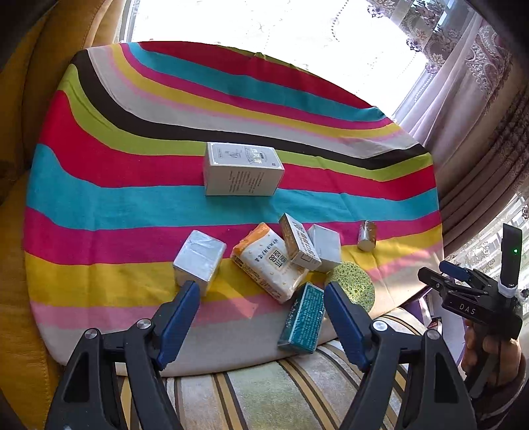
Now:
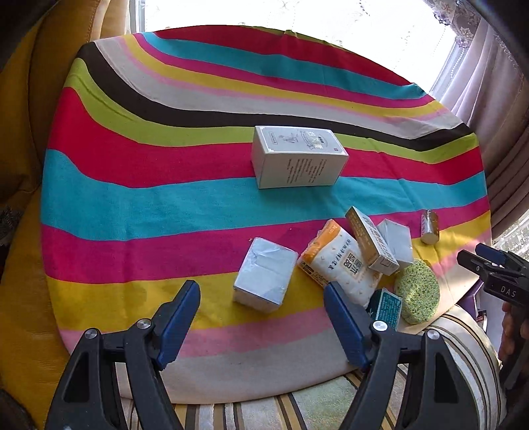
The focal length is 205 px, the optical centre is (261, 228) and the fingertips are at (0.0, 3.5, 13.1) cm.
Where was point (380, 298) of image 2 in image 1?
[304, 289]
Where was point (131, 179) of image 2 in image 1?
[102, 179]
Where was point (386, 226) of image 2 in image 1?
[314, 230]
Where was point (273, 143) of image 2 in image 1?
[219, 157]
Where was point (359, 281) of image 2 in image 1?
[283, 273]
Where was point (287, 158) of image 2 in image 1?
[229, 170]
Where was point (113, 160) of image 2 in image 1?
[89, 161]
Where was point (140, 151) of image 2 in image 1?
[111, 156]
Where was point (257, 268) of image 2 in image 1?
[191, 252]
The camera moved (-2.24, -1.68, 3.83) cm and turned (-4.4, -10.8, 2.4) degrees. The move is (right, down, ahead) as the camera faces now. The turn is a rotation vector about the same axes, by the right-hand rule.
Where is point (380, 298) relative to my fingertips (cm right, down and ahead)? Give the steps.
Match in image 1: (304, 289)
Lens distortion: too large to triangulate
Depth ≈ 14.9 cm
Right of the camera ≈ 10.4 cm
Down from the camera ≈ 6.1 cm
Offset = (right, down, depth) - fingertips = (10.4, 6.1, 14.9) - (0.0, 3.5, 13.1) = (10.4, 2.6, 1.8) cm
Between the fingers? no
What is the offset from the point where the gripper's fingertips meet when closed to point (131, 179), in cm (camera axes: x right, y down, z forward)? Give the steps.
Match in image 1: (102, 179)
Lens distortion: too large to triangulate
Depth ≈ 19.2 cm
Right of the camera ≈ -14.7 cm
Down from the camera ≈ -5.6 cm
Offset = (right, down, depth) - fingertips = (-14.7, -5.6, 19.2) - (0.0, 3.5, 13.1) = (-14.7, -9.1, 6.1) cm
Between the fingers? no
